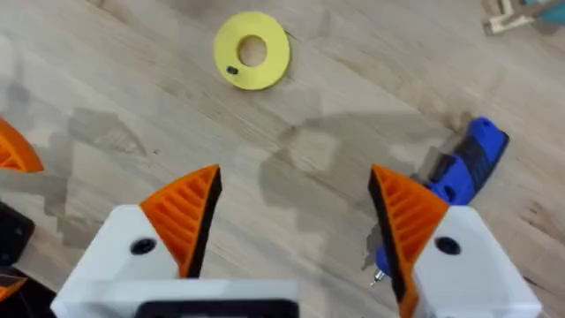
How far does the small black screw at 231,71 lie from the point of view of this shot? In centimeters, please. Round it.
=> 37 centimetres
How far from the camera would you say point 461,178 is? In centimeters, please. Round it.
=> 35 centimetres
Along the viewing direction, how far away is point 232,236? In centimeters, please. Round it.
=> 42 centimetres
